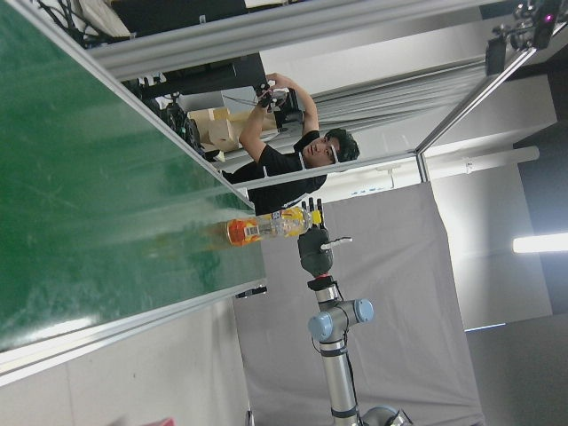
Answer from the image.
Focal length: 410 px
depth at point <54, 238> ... 0.3 m.
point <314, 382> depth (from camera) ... 1.7 m.
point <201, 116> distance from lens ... 1.9 m.
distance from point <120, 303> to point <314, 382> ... 1.5 m.
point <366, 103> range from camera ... 2.9 m.
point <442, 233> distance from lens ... 1.7 m.
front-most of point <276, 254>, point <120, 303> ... Point <120, 303>.
